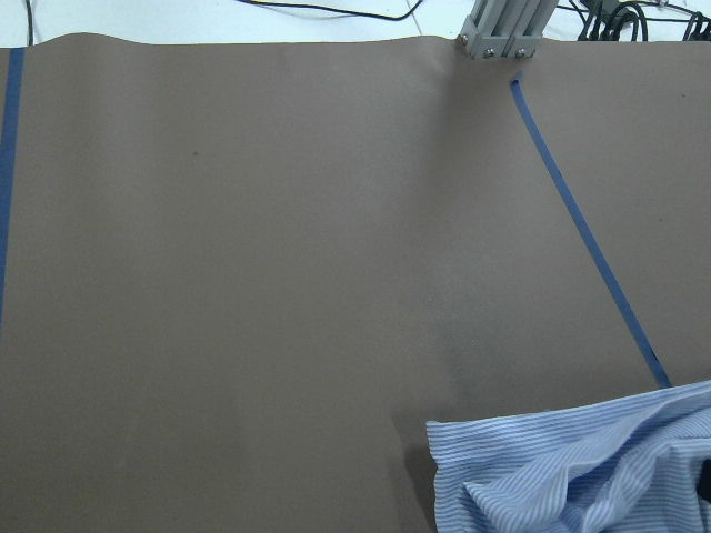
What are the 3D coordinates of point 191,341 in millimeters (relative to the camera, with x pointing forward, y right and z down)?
(300, -95, 42)

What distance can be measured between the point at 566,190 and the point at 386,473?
0.264 m

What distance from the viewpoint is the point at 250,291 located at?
0.322m

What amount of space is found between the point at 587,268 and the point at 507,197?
78mm

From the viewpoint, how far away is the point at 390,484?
28.1 centimetres

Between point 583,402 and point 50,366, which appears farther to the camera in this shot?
point 583,402

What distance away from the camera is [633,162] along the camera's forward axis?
0.441 m

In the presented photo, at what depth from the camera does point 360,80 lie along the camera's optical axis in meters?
0.432

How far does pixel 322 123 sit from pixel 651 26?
61.5 centimetres

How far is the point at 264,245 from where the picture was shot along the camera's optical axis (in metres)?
0.339

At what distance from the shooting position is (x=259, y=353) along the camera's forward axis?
11.94 inches

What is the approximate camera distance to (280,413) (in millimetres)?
288

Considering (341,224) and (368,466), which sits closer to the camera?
(368,466)

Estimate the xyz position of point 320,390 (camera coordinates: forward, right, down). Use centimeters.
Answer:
(29.9, -2.1, 7.0)

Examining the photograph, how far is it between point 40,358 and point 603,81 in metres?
0.510

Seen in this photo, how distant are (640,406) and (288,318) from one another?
226 mm

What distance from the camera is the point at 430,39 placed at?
1.538 feet

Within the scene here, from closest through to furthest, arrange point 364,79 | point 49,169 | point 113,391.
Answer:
1. point 113,391
2. point 49,169
3. point 364,79

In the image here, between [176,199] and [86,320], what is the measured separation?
9.7cm

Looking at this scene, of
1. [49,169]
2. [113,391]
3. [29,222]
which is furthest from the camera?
[49,169]

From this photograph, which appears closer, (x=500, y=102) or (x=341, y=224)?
(x=341, y=224)

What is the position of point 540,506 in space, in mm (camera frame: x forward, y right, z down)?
(268, 96, 123)

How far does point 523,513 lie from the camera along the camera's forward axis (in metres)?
0.267
